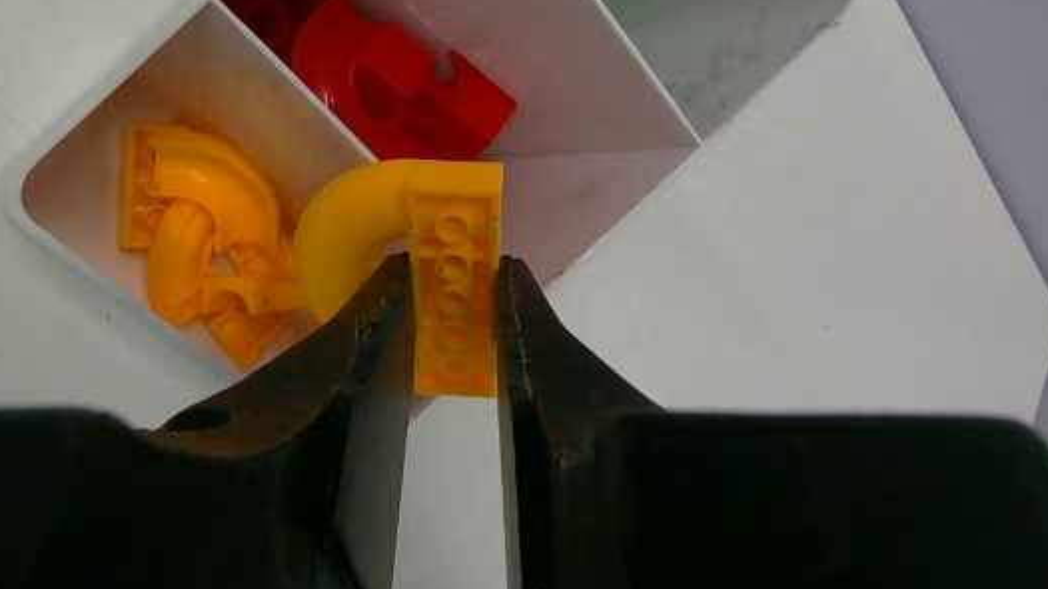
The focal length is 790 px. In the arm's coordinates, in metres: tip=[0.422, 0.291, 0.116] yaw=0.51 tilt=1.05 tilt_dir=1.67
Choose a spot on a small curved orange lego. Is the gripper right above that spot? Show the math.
Small curved orange lego: at (442, 206)
Where the gripper would land: (298, 255)
Error right in the image ~ -0.010 m (measured parallel to the ground, though from here the point appears right of the landing spot)
Error up in the image ~ 0.013 m
Image right, in the arm's axes = (cos(yaw), sin(yaw)) = (cos(0.51), sin(0.51)) = (0.873, 0.488)
Image up, in the arm's axes = (-sin(yaw), cos(yaw)) = (-0.488, 0.873)
Move = error right * image right + error up * image up = -0.010 * (0.873, 0.488) + 0.013 * (-0.488, 0.873) = (-0.015, 0.006) m
Goal = tip + move = (0.422, 0.291) + (-0.015, 0.006) = (0.407, 0.297) m
Length of the move = sqrt((-0.015)**2 + 0.006**2) = 0.016 m
Lined up (within 0.02 m)? 0.016 < 0.02, so yes
